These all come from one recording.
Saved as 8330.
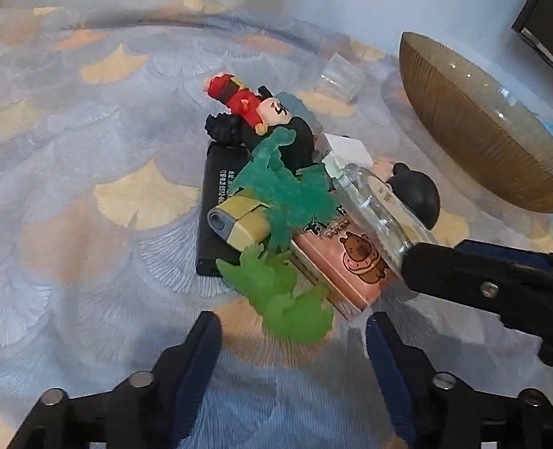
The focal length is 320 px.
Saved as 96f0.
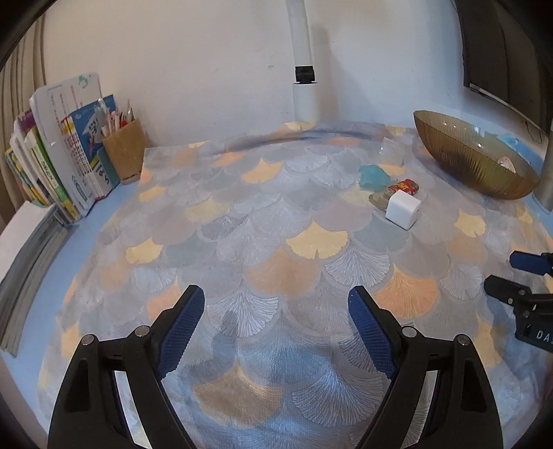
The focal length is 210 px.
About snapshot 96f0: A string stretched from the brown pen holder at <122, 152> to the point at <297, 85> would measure 0.355 meters.
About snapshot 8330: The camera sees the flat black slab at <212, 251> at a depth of 0.133 meters.
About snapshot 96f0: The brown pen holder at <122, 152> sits 0.331 meters from the camera.
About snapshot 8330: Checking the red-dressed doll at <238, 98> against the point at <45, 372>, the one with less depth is the point at <45, 372>.
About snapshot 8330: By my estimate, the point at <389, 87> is 0.332 meters from the camera.
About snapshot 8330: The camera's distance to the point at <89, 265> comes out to 0.124 meters.
